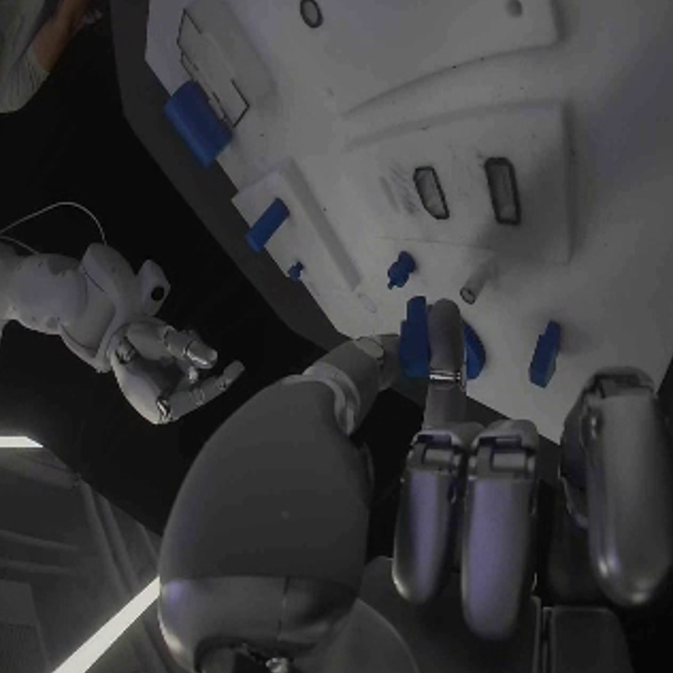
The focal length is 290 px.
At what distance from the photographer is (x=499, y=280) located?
0.448 feet

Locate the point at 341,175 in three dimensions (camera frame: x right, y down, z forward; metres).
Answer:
(0.001, -0.083, 0.179)

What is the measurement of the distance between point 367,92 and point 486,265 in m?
0.09

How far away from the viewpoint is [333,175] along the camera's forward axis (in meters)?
0.18

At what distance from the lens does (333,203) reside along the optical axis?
8.20 inches

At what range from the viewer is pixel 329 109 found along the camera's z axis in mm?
132

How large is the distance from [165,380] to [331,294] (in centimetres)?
24.1

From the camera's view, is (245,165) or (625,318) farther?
(245,165)

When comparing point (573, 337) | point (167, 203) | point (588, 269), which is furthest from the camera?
point (167, 203)

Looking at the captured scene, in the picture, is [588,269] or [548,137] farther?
[588,269]

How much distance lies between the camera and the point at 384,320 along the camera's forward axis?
28.7 cm

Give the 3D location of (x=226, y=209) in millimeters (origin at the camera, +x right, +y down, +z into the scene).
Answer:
(-170, -157, 426)

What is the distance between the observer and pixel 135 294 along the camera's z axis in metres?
0.35

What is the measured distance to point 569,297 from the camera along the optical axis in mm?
104

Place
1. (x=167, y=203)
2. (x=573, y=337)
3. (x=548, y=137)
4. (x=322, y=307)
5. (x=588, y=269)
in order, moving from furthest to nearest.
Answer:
1. (x=167, y=203)
2. (x=322, y=307)
3. (x=573, y=337)
4. (x=588, y=269)
5. (x=548, y=137)

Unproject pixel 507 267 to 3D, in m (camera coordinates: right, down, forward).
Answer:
(0.083, -0.030, 0.127)

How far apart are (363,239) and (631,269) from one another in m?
0.17

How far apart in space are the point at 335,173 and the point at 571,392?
18.7 cm

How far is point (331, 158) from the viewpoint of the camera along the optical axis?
175mm

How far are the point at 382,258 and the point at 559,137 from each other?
152mm

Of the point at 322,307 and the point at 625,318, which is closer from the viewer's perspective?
the point at 625,318

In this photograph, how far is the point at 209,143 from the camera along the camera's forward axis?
0.734 ft

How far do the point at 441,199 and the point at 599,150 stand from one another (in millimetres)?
69
